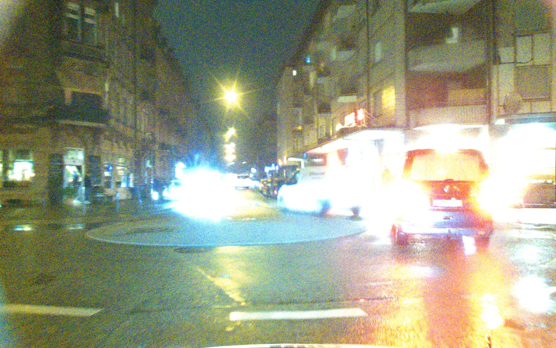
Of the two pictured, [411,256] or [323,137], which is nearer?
[411,256]

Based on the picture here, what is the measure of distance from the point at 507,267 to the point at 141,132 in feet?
128

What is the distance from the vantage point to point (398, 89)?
22.8 m

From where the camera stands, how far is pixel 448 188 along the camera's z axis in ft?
28.2

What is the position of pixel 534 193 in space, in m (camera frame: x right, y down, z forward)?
(10.76, 0.92, 19.98)

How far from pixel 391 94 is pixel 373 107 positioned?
3.12 m

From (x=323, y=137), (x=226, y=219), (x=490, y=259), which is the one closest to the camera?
(x=490, y=259)

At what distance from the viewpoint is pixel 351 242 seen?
408 inches

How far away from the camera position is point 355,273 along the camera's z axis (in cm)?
730

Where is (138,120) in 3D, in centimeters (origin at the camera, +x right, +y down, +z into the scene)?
(-1213, -408, 3932)

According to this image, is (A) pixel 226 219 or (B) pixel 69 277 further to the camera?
(A) pixel 226 219

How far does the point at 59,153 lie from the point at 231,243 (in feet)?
65.9

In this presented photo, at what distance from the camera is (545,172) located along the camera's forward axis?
1991 cm

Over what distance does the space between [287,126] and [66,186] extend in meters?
48.4

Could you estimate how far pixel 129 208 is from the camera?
24.1 metres

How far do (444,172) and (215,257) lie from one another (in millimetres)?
4587

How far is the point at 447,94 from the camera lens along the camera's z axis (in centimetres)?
2294

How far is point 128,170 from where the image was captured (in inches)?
1416

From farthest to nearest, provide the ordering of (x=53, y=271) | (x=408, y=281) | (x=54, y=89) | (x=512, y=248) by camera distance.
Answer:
(x=54, y=89) → (x=512, y=248) → (x=53, y=271) → (x=408, y=281)

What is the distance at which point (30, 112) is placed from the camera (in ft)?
85.1

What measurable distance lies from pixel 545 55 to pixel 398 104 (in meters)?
6.47

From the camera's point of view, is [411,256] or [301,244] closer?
[411,256]

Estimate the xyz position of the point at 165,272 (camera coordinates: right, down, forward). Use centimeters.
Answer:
(-184, 152, 735)
